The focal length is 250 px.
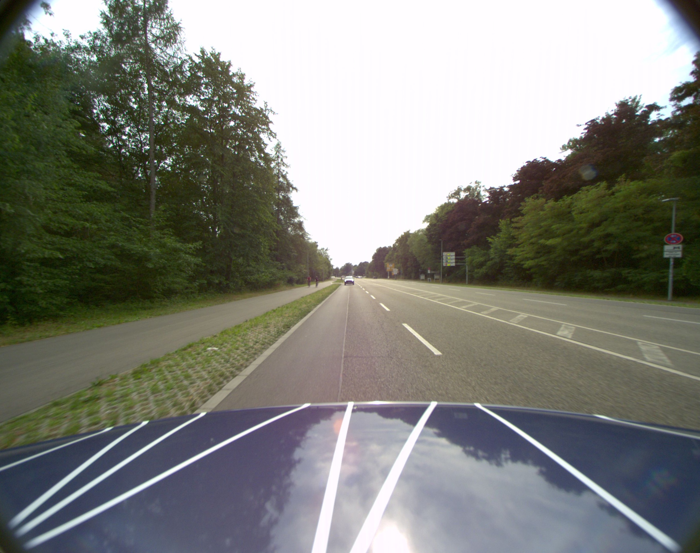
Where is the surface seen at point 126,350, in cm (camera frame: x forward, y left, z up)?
(568, 520, -164)

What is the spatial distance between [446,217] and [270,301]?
42.7 metres

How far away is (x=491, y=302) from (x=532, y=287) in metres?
16.4

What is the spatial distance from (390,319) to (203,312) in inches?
357

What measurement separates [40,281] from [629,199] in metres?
26.6

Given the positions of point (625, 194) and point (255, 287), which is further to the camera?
point (255, 287)

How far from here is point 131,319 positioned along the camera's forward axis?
9.42m

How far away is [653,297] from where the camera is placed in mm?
14689

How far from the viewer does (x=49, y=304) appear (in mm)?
7649

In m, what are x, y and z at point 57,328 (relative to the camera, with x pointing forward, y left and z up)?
(7.61, 9.11, -1.52)

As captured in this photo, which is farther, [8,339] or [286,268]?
[286,268]

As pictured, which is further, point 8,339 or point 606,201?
point 606,201

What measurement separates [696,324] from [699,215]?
1286cm

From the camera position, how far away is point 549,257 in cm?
2331

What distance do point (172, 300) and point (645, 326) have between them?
19.3m

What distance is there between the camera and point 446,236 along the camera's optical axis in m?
46.1

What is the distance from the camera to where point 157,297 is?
12.2 metres

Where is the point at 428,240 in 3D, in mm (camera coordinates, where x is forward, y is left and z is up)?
(52848, -16615, 8259)

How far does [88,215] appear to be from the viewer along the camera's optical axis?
27.7ft

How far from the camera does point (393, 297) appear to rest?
18003 millimetres

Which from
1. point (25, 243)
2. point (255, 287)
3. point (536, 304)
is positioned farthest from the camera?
point (255, 287)

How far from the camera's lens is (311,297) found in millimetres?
19330

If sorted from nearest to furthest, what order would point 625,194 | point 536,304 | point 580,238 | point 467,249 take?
point 536,304, point 625,194, point 580,238, point 467,249
